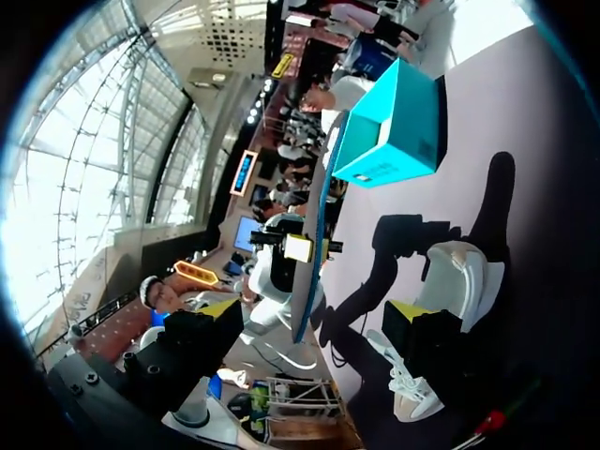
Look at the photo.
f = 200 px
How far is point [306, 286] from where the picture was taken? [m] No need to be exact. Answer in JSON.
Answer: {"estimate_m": 0.2}
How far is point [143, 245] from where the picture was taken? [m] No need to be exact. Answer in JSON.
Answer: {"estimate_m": 3.9}
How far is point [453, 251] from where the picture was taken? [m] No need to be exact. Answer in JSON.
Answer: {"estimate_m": 0.2}
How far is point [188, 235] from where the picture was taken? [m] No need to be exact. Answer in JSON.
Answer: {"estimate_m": 5.8}
